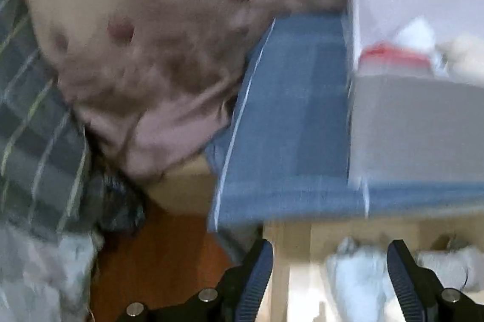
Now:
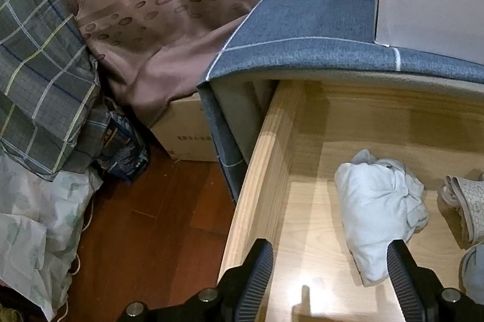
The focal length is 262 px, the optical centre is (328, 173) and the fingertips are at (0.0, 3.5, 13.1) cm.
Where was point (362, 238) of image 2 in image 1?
[351, 312]
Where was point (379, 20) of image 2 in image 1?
[350, 168]
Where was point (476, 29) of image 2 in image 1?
[437, 162]
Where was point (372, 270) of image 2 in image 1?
out of view
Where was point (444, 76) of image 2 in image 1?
[407, 208]
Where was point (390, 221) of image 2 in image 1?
[371, 297]
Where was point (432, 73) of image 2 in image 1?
[397, 207]
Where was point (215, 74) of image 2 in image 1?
[224, 221]
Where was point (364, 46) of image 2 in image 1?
[339, 194]
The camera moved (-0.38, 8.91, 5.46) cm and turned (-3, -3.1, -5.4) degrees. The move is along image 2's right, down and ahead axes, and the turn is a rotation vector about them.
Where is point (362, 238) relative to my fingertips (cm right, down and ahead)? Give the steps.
Same point in image 1: (351, 312)
Lens distortion: too large to triangulate
Depth by eye ≈ 20.7 cm
Right of the camera ≈ 2.7 cm
Down from the camera ≈ 5.3 cm
From the fingertips = (right, down, depth) - fingertips = (2.7, 5.3, 20.7) - (0.0, 3.5, 13.1) = (2.7, 1.8, 7.6) cm
Is that point where the fingertips would close? no
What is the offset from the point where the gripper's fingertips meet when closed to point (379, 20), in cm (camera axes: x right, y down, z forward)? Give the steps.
Same point in image 1: (350, 168)
Lens distortion: too large to triangulate
Depth by eye ≈ 15.1 cm
Right of the camera ≈ 3.4 cm
Down from the camera ≈ -10.2 cm
From the fingertips = (right, down, depth) - fingertips = (3.4, -10.2, 15.1) - (0.0, 3.5, 13.1) = (3.4, -13.7, 2.0) cm
Is that point where the fingertips would close? no
